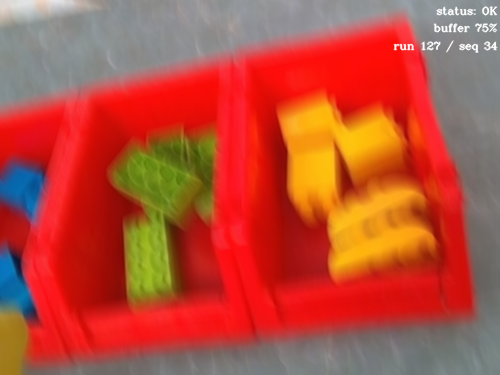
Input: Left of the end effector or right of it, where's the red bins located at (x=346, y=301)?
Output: Right.
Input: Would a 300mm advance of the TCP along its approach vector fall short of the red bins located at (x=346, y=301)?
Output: No.
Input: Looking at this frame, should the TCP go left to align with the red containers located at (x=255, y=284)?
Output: Yes.
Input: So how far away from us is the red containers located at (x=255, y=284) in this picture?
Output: 279mm.
